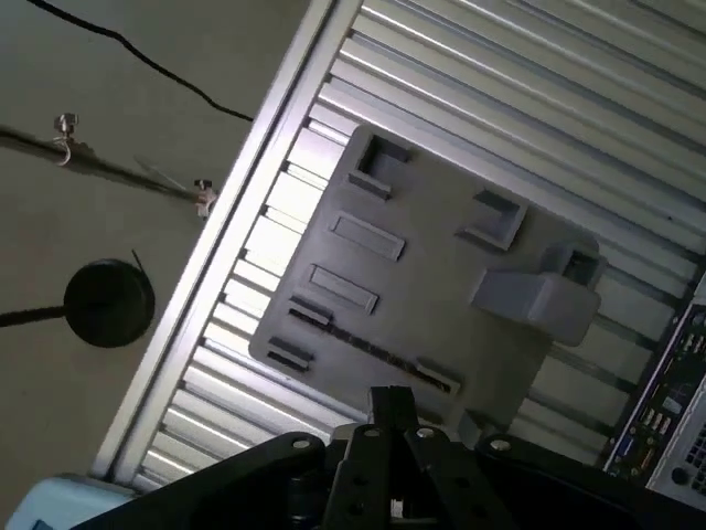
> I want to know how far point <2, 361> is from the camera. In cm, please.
119.7 centimetres
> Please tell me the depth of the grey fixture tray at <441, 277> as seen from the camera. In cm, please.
34.6 centimetres
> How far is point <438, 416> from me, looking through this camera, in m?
0.346 metres
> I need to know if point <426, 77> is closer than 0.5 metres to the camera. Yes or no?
Yes
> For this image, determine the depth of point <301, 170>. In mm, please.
358 millimetres
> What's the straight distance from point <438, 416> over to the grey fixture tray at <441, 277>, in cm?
11.1 centimetres
